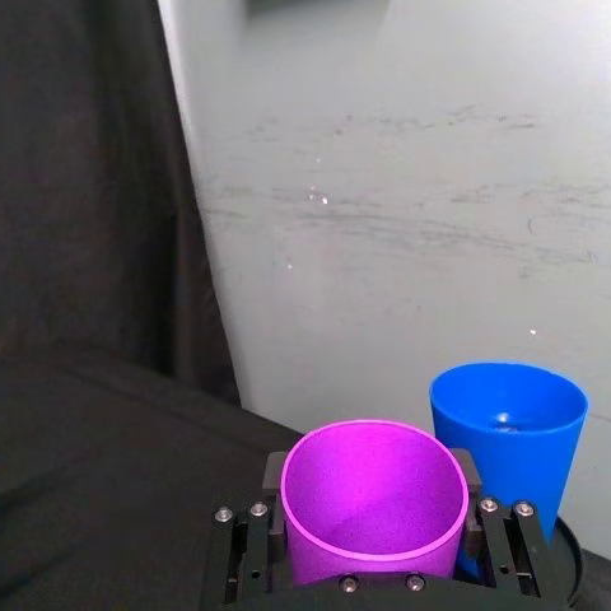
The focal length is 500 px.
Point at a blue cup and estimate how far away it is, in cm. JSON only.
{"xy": [516, 414], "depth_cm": 24.2}
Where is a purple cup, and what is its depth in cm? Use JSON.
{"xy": [374, 490], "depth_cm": 16.9}
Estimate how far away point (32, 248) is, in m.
0.72
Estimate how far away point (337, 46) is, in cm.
66.0
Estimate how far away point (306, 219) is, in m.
0.79
